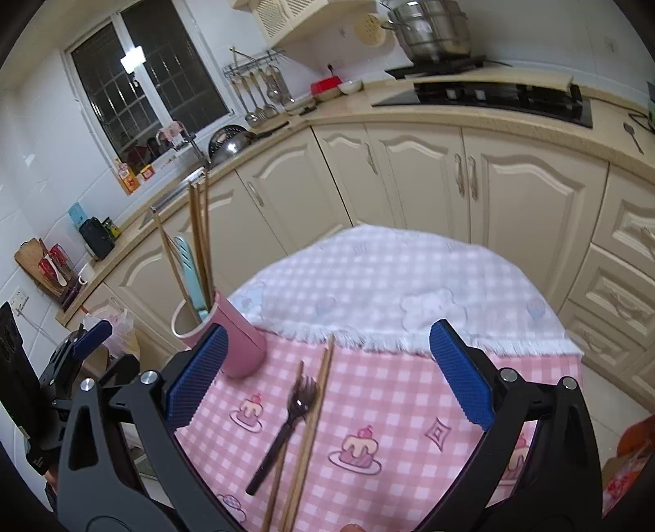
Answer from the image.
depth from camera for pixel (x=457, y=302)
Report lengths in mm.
about 267mm
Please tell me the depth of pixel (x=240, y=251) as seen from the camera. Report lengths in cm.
about 120.7cm
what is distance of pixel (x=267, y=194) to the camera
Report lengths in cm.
about 117.9cm
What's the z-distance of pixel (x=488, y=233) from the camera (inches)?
about 27.0in
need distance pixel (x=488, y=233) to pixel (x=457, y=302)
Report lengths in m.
about 0.559m
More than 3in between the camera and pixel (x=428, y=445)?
yes
